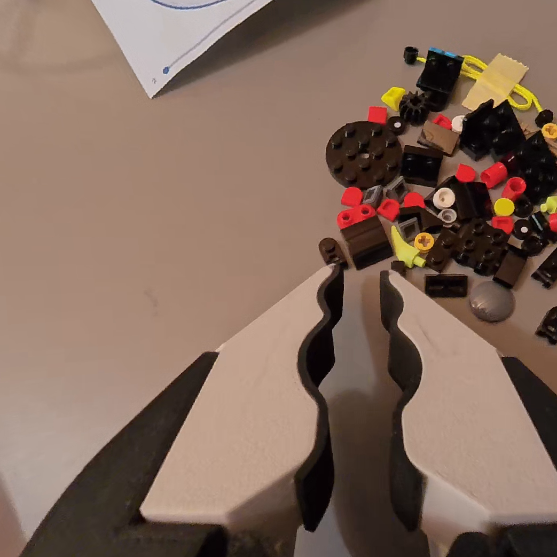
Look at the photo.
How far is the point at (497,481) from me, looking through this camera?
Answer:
6.0 centimeters
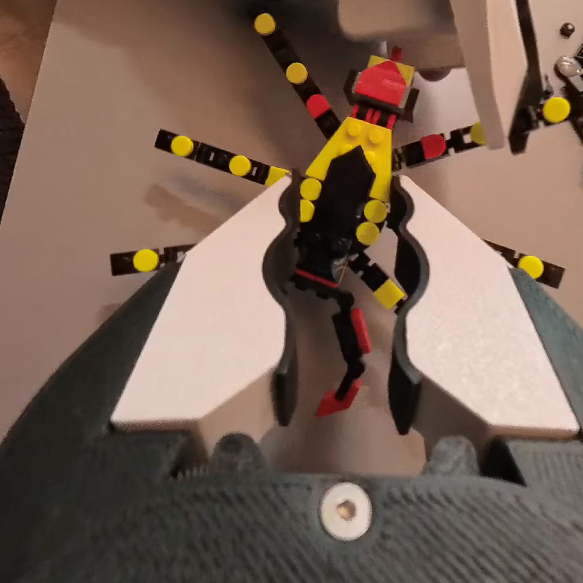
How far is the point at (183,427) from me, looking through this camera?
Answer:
7.0 centimeters
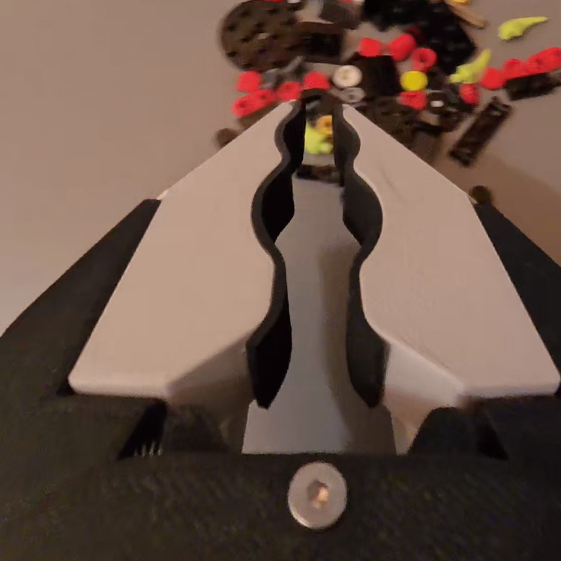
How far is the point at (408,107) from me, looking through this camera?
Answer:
16.3 centimeters
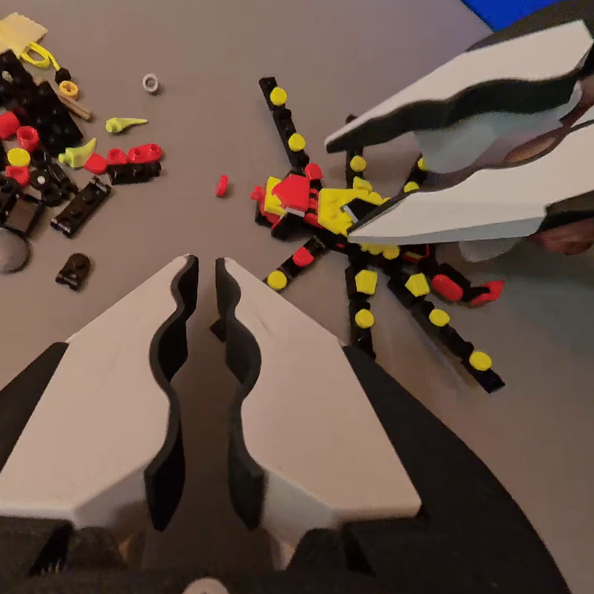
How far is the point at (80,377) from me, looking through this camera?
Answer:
8.0 centimeters
